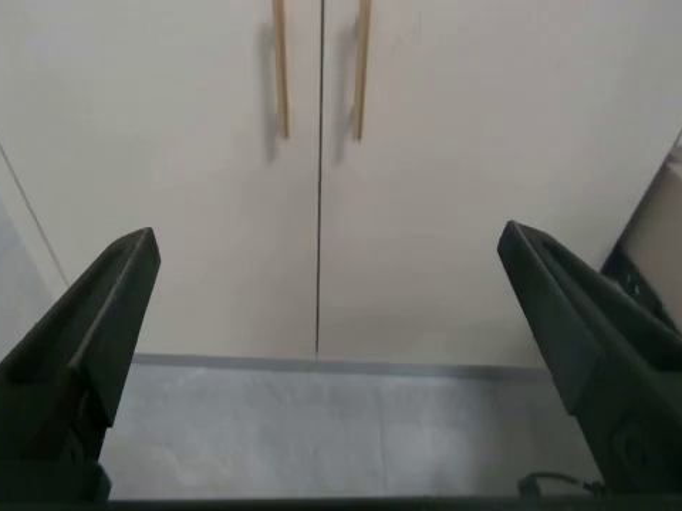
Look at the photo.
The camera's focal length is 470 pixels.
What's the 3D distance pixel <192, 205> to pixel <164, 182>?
Around 0.045 m.

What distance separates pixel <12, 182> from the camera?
Around 0.542 m.

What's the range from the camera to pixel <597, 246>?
Around 0.642 m.

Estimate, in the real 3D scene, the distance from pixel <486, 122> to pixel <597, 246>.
Around 0.258 m.

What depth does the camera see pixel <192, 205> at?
Around 0.575 m.

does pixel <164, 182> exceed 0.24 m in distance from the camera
Yes.

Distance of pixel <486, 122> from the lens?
Around 0.517 m.

